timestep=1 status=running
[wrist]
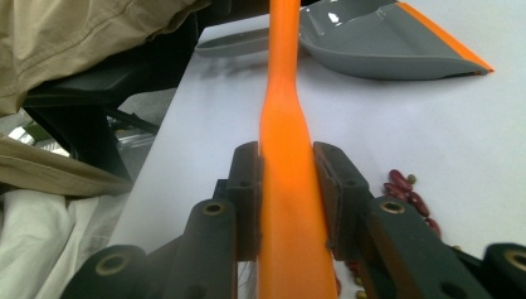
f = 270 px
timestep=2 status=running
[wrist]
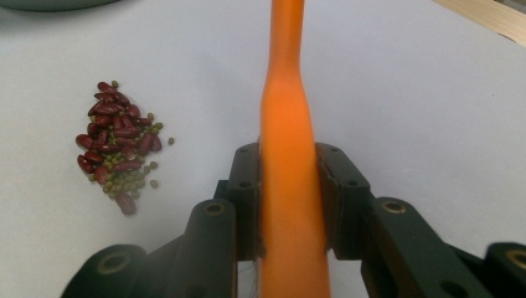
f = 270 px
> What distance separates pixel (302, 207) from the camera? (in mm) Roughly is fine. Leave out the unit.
82
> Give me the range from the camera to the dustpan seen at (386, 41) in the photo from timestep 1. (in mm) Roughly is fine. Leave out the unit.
289
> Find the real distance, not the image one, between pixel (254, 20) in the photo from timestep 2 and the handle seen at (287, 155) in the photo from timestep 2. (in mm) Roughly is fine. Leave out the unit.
206
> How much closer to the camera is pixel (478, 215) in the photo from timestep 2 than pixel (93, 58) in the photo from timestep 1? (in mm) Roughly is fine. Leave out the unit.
150
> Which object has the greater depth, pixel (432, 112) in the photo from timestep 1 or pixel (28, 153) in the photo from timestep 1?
pixel (28, 153) in the photo from timestep 1
